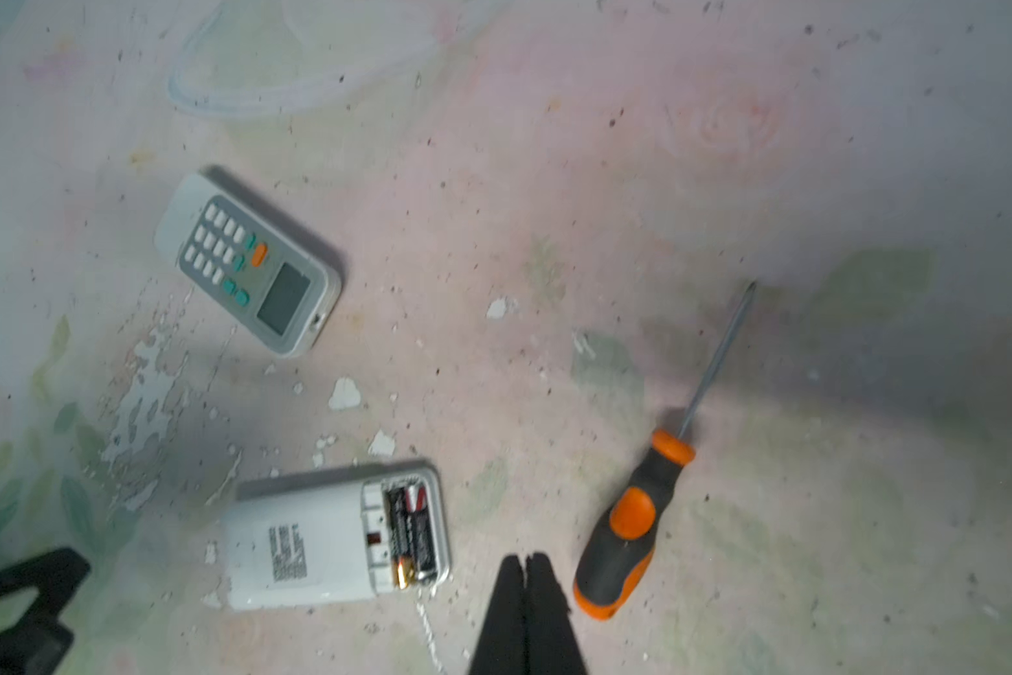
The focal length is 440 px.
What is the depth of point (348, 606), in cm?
23.9
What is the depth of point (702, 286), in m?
0.207
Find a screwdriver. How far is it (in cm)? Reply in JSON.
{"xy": [615, 560], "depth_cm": 18.2}
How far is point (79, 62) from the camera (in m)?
0.337
